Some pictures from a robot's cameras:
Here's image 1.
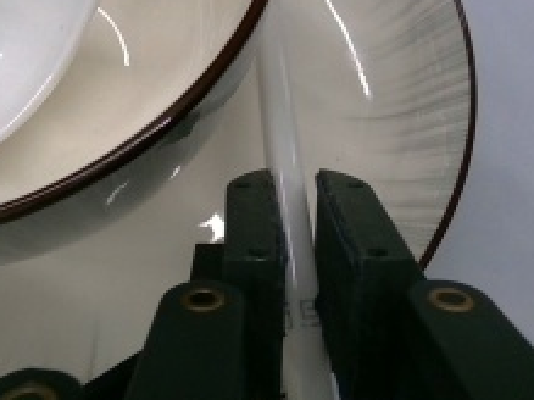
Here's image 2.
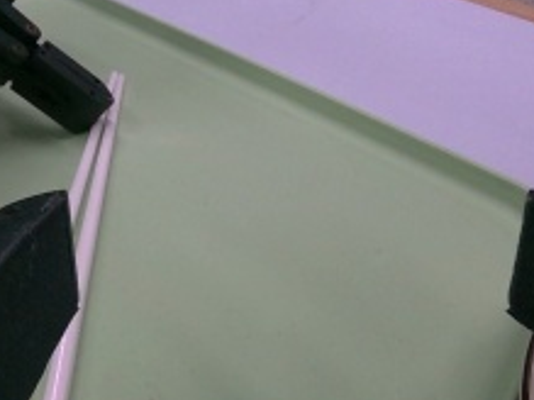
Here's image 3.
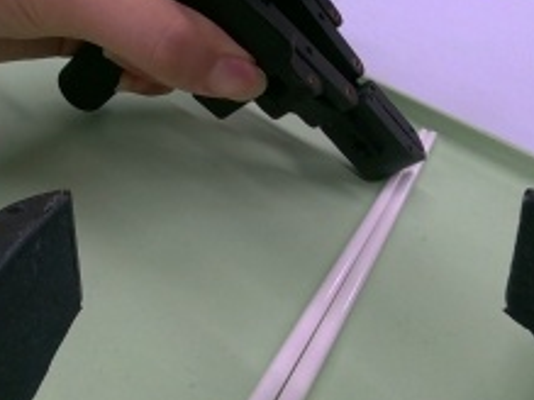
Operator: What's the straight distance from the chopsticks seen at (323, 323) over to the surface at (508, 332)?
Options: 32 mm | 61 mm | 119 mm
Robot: 61 mm
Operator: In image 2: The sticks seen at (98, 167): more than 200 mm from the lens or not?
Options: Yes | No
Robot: Yes
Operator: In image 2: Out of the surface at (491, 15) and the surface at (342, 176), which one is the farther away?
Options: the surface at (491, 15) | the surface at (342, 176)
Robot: the surface at (491, 15)
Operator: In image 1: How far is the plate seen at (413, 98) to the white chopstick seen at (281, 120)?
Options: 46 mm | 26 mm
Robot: 46 mm
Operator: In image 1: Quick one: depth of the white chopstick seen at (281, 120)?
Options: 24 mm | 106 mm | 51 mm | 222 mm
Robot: 106 mm
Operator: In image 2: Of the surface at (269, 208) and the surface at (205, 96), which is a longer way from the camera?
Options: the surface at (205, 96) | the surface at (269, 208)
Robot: the surface at (205, 96)
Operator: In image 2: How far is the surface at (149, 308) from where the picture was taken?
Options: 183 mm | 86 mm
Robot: 183 mm
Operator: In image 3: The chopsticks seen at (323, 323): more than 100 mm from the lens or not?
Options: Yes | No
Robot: Yes
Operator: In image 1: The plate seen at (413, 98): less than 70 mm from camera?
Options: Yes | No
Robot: No
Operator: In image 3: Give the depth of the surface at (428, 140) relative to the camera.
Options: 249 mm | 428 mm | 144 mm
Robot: 249 mm
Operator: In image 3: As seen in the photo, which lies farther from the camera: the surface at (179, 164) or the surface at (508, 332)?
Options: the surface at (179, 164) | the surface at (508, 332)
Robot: the surface at (179, 164)
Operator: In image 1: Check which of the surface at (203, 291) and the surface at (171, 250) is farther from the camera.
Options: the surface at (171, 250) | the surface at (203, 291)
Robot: the surface at (171, 250)
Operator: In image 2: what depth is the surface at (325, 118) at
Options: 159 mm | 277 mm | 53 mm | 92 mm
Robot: 277 mm
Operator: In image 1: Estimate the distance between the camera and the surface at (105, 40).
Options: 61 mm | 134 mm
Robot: 134 mm
